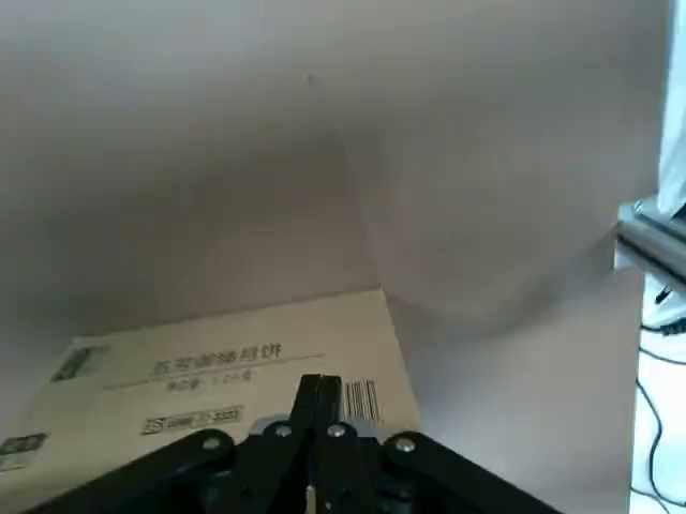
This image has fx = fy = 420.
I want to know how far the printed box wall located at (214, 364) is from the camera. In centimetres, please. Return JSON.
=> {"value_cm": 37.4}
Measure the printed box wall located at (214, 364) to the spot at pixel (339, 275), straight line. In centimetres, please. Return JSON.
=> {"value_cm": 14.8}
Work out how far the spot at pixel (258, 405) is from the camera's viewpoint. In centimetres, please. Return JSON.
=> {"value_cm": 32.3}
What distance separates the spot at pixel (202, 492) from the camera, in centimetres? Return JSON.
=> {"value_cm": 9.7}
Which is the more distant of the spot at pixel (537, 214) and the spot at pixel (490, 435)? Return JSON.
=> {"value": "spot at pixel (490, 435)"}
